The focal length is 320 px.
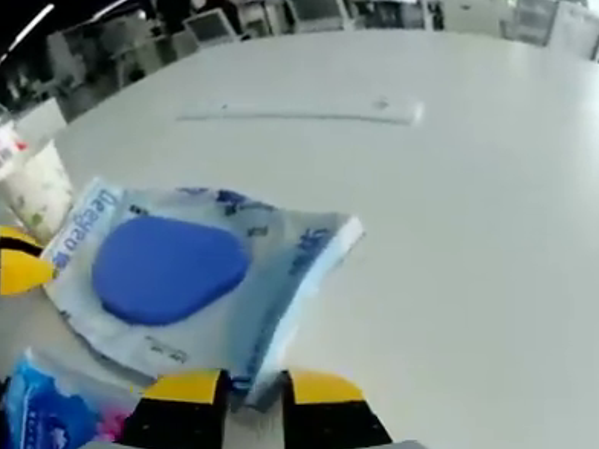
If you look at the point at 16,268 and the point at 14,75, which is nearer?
the point at 16,268

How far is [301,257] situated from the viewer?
0.513 feet

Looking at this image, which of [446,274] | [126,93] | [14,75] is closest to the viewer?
[446,274]

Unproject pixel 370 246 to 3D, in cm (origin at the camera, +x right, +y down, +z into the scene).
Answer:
(3.9, 1.2, 17.2)

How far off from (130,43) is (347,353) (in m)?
5.345

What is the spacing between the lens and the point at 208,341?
134 millimetres

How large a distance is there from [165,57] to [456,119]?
4290 mm

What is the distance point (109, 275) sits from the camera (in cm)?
16.7

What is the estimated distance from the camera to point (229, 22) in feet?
8.158

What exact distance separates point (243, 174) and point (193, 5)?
3291 millimetres

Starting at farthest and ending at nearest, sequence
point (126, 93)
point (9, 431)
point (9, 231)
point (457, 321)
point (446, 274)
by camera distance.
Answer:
point (126, 93) > point (9, 231) > point (446, 274) > point (457, 321) > point (9, 431)

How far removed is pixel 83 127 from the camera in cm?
52.0

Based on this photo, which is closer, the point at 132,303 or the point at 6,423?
the point at 6,423

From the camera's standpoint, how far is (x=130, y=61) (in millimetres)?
3725

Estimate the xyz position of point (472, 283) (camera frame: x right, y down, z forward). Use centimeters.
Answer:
(8.7, 2.8, 14.2)

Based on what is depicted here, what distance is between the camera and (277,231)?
0.176 metres

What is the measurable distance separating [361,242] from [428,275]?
0.042 m

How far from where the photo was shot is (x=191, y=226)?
0.630 feet

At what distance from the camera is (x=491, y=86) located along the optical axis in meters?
0.335

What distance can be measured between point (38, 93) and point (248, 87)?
16.488 ft

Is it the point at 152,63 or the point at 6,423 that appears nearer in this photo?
the point at 6,423

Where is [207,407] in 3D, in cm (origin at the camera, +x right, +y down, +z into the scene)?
(-2.4, 5.0, 7.5)

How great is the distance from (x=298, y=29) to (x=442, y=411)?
2784 millimetres
